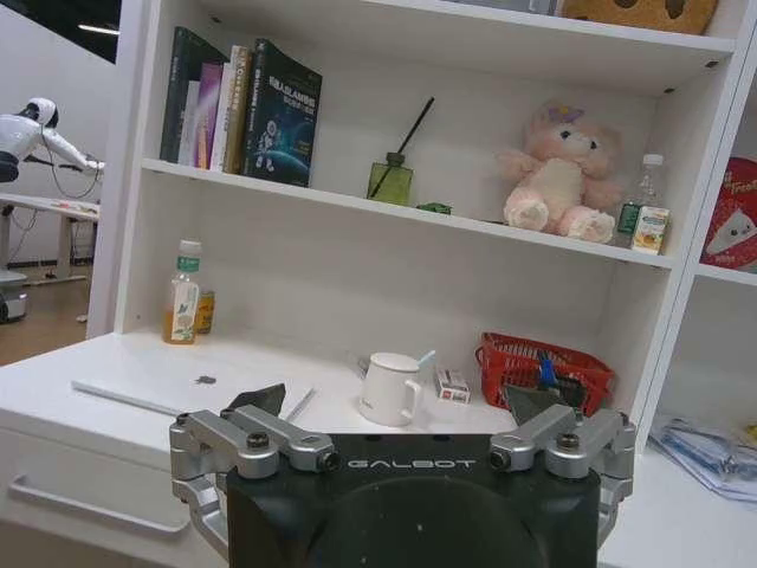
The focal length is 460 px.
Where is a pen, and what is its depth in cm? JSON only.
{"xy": [298, 406], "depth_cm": 71.6}
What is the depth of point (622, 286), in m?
0.94
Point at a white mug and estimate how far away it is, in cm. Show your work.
Position in the image: (390, 386)
Edges: (365, 382), (419, 396)
Size in pixels = sqrt((419 - 365)^2 + (396 - 382)^2) = 56 px
Physical size: about 8.9 cm
Depth = focal length * physical size / size in pixels = 460 * 8.9 / 56 = 73.1 cm
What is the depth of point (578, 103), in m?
0.96
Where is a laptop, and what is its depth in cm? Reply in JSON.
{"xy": [143, 397], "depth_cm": 64.2}
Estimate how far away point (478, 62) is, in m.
0.93
